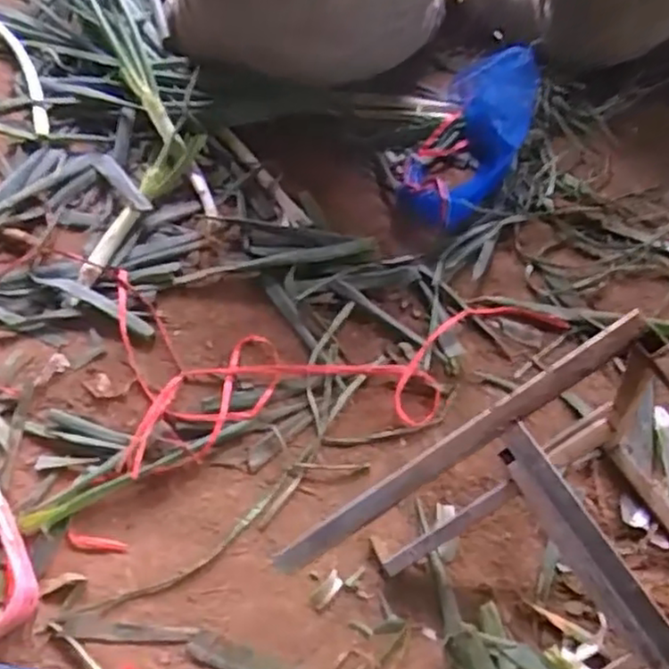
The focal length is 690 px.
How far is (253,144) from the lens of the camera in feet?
5.236

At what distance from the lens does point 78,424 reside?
120.0 centimetres

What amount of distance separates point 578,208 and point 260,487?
0.868 meters

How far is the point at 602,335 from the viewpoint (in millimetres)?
753

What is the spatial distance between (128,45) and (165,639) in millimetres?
1261

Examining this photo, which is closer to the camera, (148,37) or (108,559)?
(108,559)

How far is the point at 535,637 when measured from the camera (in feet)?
3.449

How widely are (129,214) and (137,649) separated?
0.817 metres

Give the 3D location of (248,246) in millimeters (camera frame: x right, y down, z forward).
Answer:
(-173, -177, 1391)

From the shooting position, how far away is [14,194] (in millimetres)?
1449

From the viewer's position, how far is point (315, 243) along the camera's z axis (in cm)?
138.8

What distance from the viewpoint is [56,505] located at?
1.115 metres

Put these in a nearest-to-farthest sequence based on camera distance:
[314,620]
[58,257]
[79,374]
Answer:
[314,620] < [79,374] < [58,257]

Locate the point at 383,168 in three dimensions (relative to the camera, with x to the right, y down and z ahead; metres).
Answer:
(0.106, -0.363, 1.509)

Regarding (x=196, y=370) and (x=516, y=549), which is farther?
(x=196, y=370)

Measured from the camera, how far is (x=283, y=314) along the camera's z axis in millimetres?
1293

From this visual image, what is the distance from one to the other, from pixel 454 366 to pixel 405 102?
0.700m

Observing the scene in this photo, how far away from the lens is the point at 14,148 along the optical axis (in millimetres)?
1517

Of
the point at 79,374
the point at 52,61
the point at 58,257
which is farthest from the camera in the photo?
the point at 52,61

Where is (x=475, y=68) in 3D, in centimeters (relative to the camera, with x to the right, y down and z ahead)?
(33.3, -62.7, 162.7)

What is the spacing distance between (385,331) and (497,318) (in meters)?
0.215

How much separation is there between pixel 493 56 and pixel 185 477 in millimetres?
1183

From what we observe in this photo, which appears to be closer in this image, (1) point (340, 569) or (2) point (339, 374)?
(1) point (340, 569)
